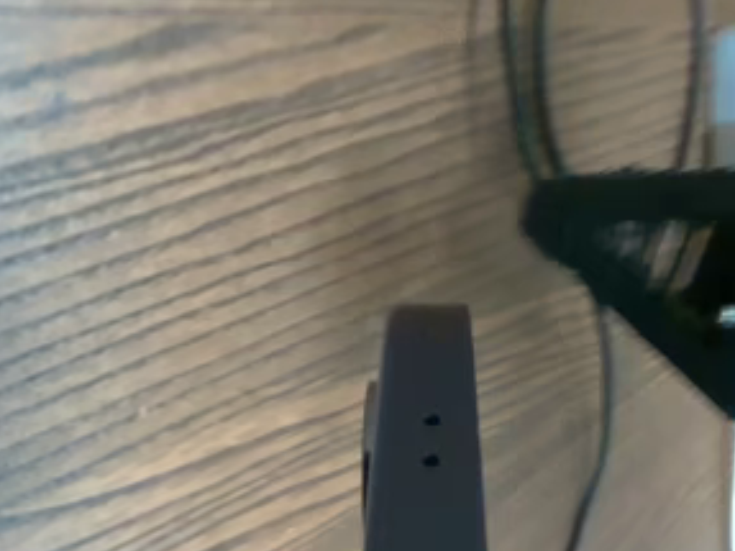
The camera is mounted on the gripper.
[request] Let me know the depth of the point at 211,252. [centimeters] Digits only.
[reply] 25.6
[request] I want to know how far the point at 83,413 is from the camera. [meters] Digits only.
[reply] 0.232
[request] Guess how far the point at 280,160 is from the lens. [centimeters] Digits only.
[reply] 27.1
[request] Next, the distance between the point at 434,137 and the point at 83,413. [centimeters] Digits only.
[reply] 16.3
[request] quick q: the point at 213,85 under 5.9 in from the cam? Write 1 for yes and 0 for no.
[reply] 0
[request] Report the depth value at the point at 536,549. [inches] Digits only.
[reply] 15.8
